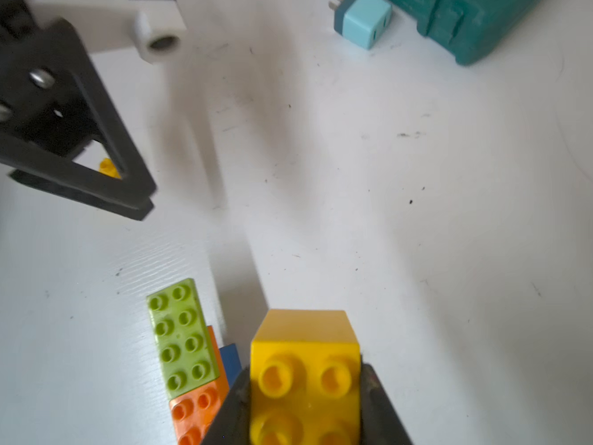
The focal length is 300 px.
what depth is the spot at (467, 183) at
(in inches)
10.6 inches
what depth is the spot at (166, 411) at
(in inches)
9.4 inches
what depth is the spot at (521, 367) at
(in inches)
9.2 inches
what depth is the spot at (319, 141) at
(in inches)
11.3 inches
what depth is the spot at (21, 434) at
(in inches)
9.5 inches
